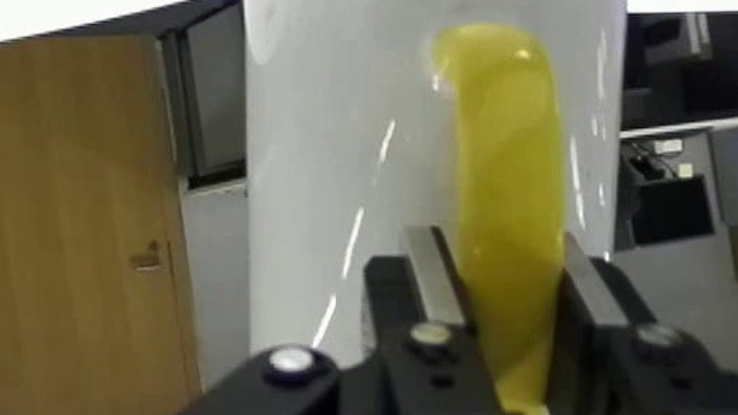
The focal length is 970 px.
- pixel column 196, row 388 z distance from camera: 4.04 m
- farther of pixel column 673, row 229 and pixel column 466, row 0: Pixel column 673, row 229
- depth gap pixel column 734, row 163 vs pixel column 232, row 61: 1.58 m
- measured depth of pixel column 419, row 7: 0.17 m
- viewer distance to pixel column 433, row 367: 0.12 m
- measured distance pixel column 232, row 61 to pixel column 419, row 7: 3.64 m
